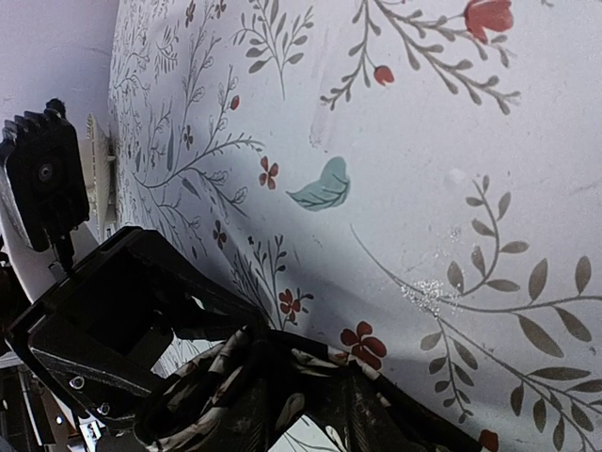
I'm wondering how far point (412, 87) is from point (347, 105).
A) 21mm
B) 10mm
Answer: A) 21mm
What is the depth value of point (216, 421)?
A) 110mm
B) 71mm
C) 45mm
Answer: B) 71mm
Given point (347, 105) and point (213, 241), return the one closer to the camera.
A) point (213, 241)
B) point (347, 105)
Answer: B) point (347, 105)
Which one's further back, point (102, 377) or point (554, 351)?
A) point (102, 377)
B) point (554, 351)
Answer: A) point (102, 377)
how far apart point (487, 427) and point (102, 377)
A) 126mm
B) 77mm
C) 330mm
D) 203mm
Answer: A) 126mm
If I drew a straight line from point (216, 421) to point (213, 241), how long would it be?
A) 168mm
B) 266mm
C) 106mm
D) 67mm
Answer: C) 106mm
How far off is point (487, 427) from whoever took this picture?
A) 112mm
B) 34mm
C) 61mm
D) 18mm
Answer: C) 61mm
